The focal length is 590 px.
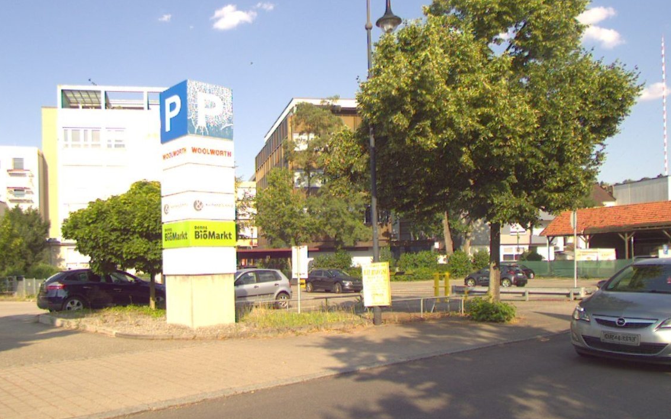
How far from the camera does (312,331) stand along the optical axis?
35.6 feet

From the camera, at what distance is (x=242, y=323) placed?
11.0 m

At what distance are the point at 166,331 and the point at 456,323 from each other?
593 cm

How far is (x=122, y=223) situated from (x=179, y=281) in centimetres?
344

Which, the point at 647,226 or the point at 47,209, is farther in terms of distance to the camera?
the point at 47,209

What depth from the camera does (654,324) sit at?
7.91 metres

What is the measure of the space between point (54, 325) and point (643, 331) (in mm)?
11625

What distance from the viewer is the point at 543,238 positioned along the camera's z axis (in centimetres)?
7537

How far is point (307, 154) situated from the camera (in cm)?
5559

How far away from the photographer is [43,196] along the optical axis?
225 ft

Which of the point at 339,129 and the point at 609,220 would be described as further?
the point at 609,220

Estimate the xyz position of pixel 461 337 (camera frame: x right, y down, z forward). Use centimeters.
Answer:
(218, 216, 1052)

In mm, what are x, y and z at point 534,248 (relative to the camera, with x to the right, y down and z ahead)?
(25543, 5036, 80254)

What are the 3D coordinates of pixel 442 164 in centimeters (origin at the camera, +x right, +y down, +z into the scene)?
(220, -89, 1280)

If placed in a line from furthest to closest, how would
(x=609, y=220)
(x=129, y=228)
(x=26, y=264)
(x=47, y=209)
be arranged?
(x=47, y=209) > (x=609, y=220) > (x=26, y=264) > (x=129, y=228)

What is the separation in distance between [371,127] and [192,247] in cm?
462

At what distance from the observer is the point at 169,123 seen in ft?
36.8

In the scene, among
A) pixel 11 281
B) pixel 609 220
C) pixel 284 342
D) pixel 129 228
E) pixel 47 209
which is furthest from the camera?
pixel 47 209

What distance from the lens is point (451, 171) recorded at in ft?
44.6

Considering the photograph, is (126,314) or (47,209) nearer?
(126,314)

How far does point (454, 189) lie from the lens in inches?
484

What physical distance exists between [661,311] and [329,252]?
196ft

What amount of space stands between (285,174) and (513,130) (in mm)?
45632
